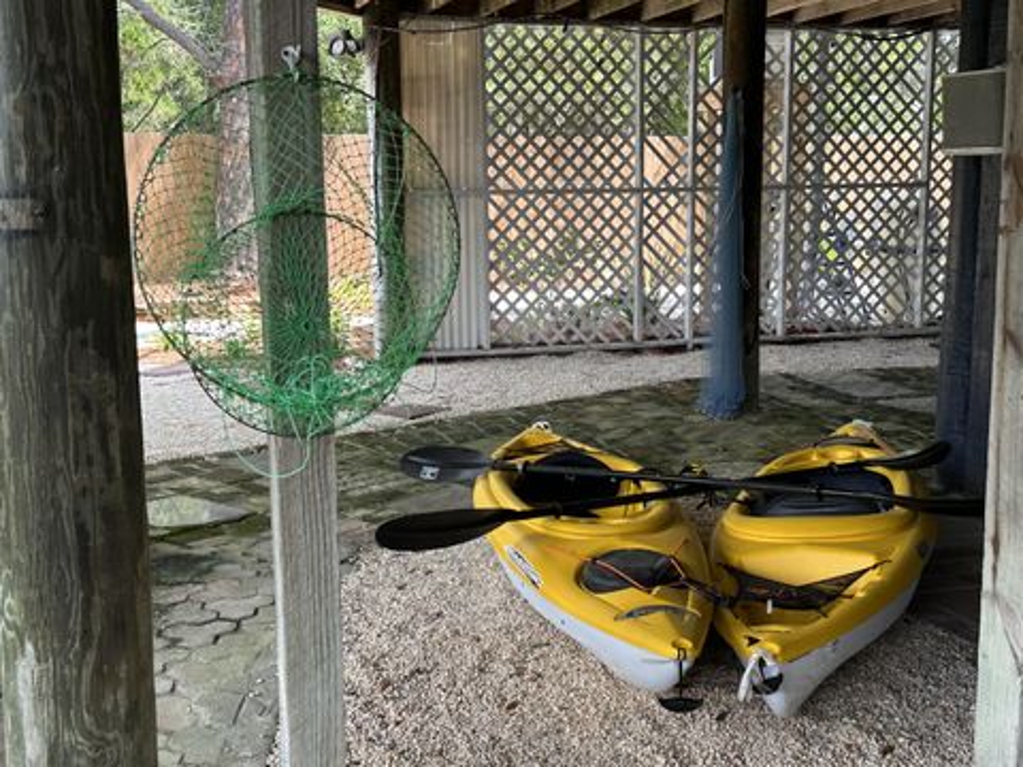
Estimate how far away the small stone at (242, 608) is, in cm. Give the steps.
Opposite edges: (205, 606), (271, 602)
Real size ≈ 18.9 cm
Apparent size = √((271 - 205)² + (606 - 602)²) = 66 px
Focal length ≈ 1080 px
Depth = focal length · real size / apparent size = 1080 · 18.9 / 66 = 309.3 cm
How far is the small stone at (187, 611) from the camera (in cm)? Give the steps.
Opposite edges: (157, 614), (218, 612)
Real size ≈ 16.8 cm
Apparent size = √((218 - 157)² + (614 - 612)²) = 61 px
Depth = focal length · real size / apparent size = 1080 · 16.8 / 61 = 297.4 cm
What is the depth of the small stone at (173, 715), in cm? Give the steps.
Opposite edges: (157, 717), (194, 717)
Real size ≈ 8.3 cm
Apparent size = 194 - 157 = 37 px
Depth = focal length · real size / apparent size = 1080 · 8.3 / 37 = 242.3 cm
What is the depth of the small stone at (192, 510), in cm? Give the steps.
Opposite edges: (148, 519), (251, 510)
Real size ≈ 38.2 cm
Apparent size = √((251 - 148)² + (519 - 510)²) = 103 px
Depth = focal length · real size / apparent size = 1080 · 38.2 / 103 = 400.5 cm
